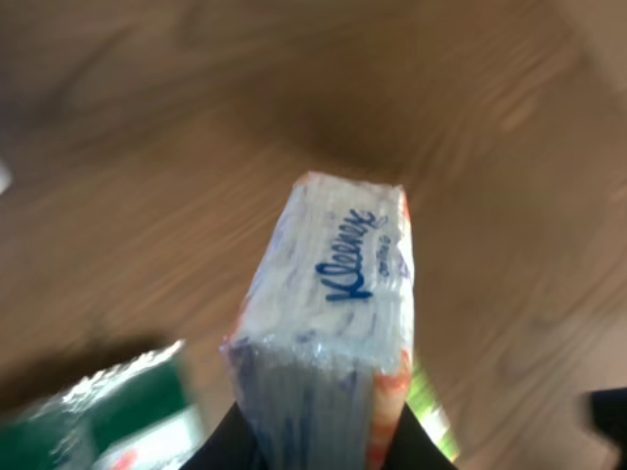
[request] Farther one, the surface at 71,316 or the surface at 272,304?
[reply] the surface at 71,316
[request] Distance of the surface at 71,316 relative to the surface at 119,146 in meters?
[reply] 0.137 meters
[request] Camera distance of the surface at 119,146 in meters?
[reply] 0.342 meters
[request] Taking depth into account, what's the distance between the surface at 105,24 and the surface at 22,411 in meters?
[reply] 0.310 meters
